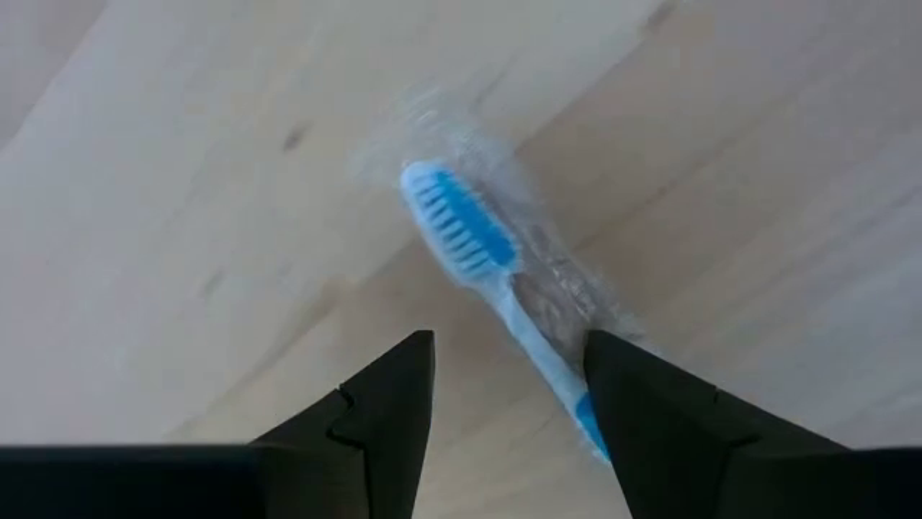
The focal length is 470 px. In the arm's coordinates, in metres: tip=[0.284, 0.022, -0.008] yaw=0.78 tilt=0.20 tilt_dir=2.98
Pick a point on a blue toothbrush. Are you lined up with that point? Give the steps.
Blue toothbrush: at (496, 294)
Where the gripper would land: (507, 344)
Error right in the picture ≈ -0.003 m
Error up in the picture ≈ 0.013 m
Picture right, in the arm's axes = (cos(yaw), sin(yaw)) = (cos(0.78), sin(0.78)) = (0.711, 0.703)
Picture up, in the arm's axes = (-sin(yaw), cos(yaw)) = (-0.703, 0.711)
Move = error right * picture right + error up * picture up = -0.003 * (0.711, 0.703) + 0.013 * (-0.703, 0.711) = (-0.011, 0.007) m
Goal = tip + move = (0.284, 0.022) + (-0.011, 0.007) = (0.273, 0.029) m
Length of the move = sqrt((-0.011)^2 + 0.007^2) = 0.013 m
Lined up (within 0.02 m)? 0.013 < 0.02, so yes
